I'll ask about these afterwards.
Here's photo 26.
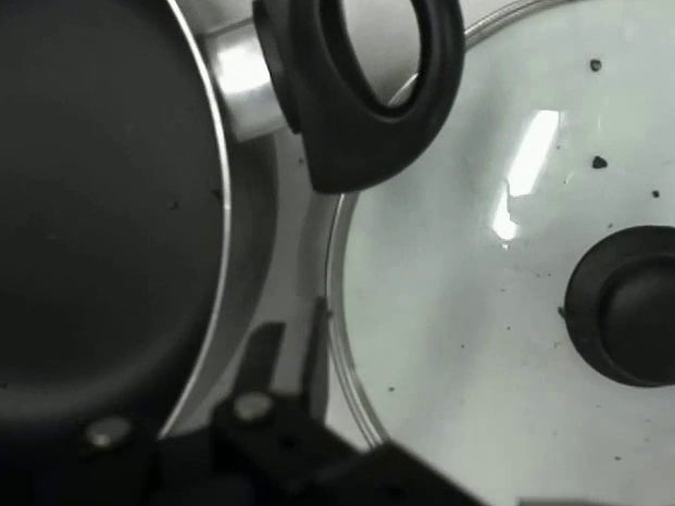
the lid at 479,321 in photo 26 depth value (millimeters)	340
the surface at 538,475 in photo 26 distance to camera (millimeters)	345
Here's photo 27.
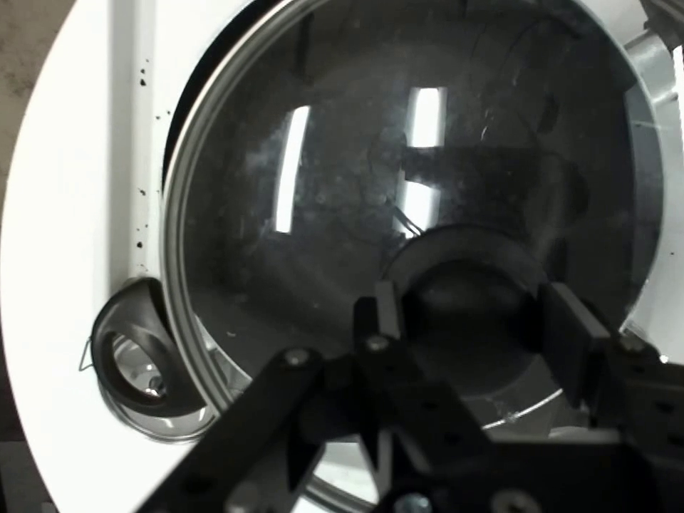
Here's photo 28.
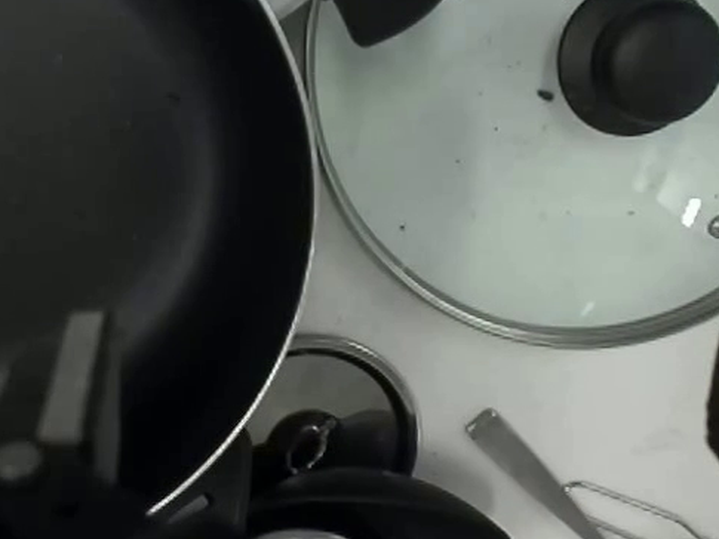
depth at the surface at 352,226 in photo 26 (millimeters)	346
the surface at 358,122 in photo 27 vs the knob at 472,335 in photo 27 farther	surface at 358,122 in photo 27
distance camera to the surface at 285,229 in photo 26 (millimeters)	351
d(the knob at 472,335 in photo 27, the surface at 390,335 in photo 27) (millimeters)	40
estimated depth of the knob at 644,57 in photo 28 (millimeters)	422
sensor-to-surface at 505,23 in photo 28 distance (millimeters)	459
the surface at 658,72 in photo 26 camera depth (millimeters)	316
